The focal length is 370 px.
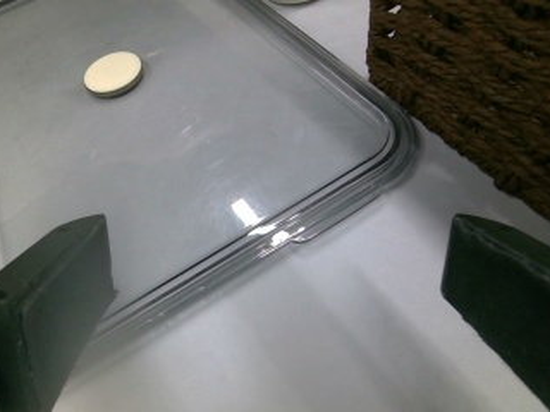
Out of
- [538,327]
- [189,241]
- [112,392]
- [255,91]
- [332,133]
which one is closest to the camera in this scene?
[538,327]

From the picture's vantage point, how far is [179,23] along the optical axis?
0.237 meters

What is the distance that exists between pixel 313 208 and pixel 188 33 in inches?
5.94

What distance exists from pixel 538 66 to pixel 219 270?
124 millimetres

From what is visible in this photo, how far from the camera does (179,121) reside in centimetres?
19.0

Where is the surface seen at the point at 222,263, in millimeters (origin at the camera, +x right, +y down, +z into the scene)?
(-21, 23, 146)

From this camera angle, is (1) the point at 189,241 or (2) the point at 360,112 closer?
(1) the point at 189,241

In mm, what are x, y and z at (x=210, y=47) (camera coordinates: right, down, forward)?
(-39, -95, 220)

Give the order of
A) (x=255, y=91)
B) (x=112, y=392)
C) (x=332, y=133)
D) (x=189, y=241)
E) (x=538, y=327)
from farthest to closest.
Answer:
(x=255, y=91) → (x=332, y=133) → (x=189, y=241) → (x=112, y=392) → (x=538, y=327)

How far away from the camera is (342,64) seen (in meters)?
0.199

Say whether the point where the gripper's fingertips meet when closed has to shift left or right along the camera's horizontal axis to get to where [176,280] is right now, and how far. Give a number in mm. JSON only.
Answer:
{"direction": "left", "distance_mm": 38}

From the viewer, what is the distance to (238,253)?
147mm

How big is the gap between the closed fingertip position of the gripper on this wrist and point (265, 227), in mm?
39

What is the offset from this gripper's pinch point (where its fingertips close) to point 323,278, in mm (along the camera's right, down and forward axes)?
(19, 21, 27)

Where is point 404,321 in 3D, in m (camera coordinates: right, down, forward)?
(0.043, 0.039, 0.129)

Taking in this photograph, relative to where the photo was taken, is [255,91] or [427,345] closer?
[427,345]

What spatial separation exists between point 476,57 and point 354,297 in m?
0.094

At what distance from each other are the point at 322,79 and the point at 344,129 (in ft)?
0.121

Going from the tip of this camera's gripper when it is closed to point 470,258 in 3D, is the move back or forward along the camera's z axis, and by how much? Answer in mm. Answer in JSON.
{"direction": "back", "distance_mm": 30}

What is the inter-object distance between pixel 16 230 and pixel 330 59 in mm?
179

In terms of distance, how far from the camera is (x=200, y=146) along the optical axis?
0.179 metres

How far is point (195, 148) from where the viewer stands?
0.179m

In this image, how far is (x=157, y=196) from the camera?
16.6cm

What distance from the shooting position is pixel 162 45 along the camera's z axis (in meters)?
0.226

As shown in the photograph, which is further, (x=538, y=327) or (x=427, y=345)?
(x=427, y=345)

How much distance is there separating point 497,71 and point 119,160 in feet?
0.529

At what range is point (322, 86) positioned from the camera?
0.192m
